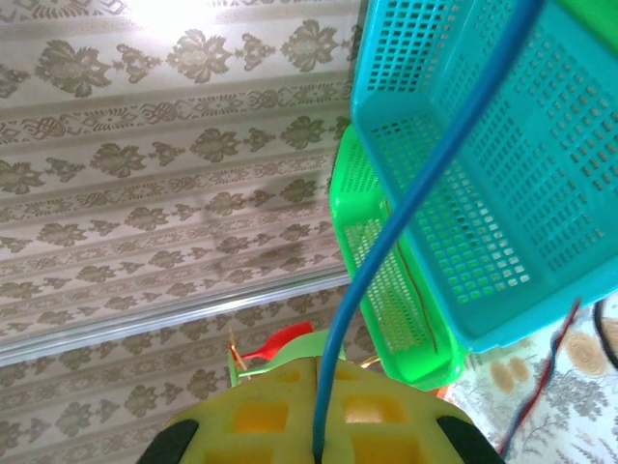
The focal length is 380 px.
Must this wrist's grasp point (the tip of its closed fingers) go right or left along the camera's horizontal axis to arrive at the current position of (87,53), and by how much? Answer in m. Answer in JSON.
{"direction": "left", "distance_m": 0.241}

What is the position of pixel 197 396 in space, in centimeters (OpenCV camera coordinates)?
(-25.7, 37.1, 84.3)

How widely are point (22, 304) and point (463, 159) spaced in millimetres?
841

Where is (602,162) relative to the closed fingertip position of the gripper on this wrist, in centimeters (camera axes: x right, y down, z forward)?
(23.2, -9.1, 20.6)

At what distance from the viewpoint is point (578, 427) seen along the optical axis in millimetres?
380

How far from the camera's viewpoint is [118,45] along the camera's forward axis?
0.400 metres

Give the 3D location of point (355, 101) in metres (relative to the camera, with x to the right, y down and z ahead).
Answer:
(0.058, -0.171, 0.498)

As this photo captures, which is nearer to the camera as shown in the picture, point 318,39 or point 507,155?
point 507,155

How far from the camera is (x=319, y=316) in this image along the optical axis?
38.05 inches

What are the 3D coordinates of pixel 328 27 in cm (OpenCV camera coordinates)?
(2.0, -24.6, 45.1)

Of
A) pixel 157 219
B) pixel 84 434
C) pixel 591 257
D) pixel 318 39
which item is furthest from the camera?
pixel 84 434

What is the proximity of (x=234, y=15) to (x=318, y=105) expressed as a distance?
0.176 m

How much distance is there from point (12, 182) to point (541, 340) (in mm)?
685

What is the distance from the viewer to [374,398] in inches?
2.81

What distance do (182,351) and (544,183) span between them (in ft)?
2.703

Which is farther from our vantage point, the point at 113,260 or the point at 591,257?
the point at 113,260

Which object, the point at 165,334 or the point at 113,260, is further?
the point at 165,334

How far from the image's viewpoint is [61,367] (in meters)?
0.849

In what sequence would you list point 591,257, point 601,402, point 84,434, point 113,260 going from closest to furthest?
point 591,257, point 601,402, point 113,260, point 84,434

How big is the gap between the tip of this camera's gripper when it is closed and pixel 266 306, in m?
0.898

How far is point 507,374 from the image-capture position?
0.470m

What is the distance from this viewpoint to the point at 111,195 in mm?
574

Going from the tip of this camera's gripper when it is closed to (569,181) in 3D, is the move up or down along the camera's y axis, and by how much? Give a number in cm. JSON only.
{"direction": "up", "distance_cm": 8.0}

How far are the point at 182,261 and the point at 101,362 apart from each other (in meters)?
0.332

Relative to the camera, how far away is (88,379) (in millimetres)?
842

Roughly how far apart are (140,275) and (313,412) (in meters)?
0.804

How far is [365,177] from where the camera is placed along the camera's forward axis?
26.37 inches
